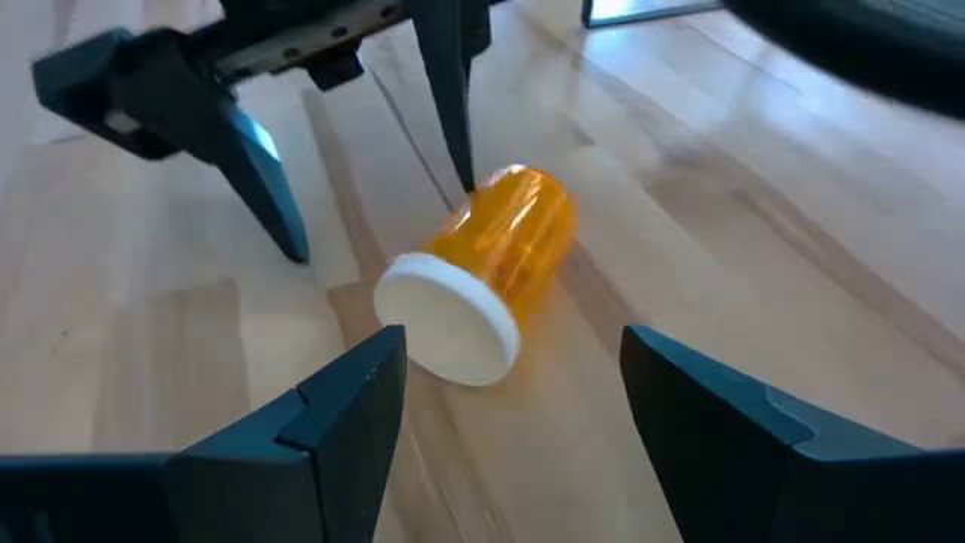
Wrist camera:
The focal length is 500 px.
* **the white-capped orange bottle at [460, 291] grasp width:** 40 millimeters
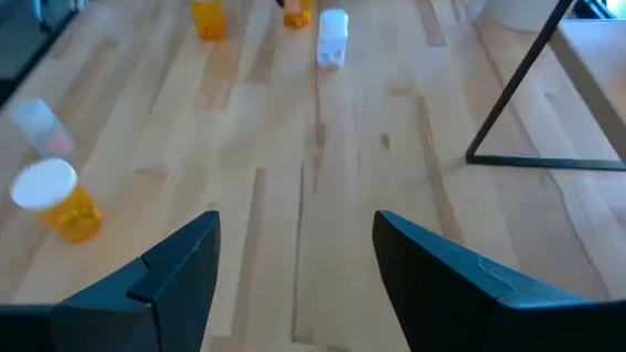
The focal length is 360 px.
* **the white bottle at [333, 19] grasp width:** 33 millimeters
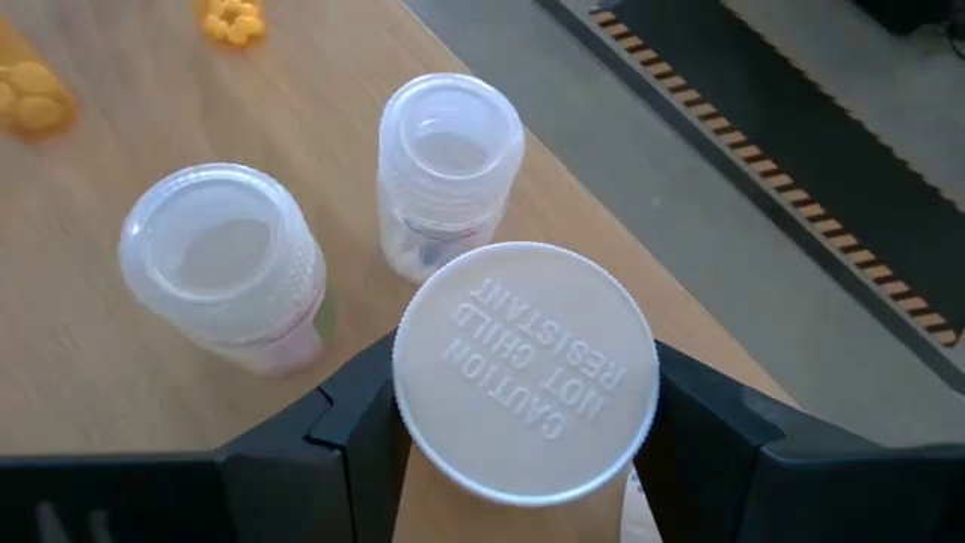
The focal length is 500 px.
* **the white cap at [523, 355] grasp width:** 44 millimeters
